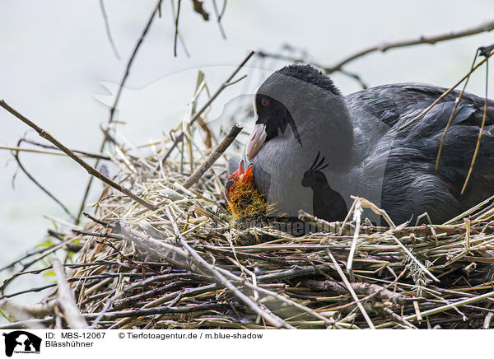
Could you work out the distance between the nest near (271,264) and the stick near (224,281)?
0.110 m
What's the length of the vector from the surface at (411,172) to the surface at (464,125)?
0.095 m
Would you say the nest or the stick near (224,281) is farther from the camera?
the nest
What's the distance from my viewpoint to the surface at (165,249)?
0.758 m
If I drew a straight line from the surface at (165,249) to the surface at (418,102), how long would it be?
0.380 m
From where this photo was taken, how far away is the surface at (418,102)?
0.897 m
